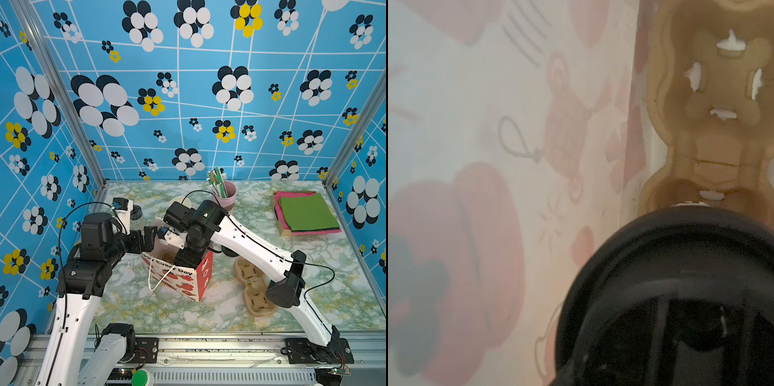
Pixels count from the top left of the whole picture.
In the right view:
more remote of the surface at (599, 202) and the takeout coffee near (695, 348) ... surface at (599, 202)
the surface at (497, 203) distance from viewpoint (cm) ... 11.2
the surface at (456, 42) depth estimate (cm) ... 9.3
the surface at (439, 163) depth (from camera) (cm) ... 9.3
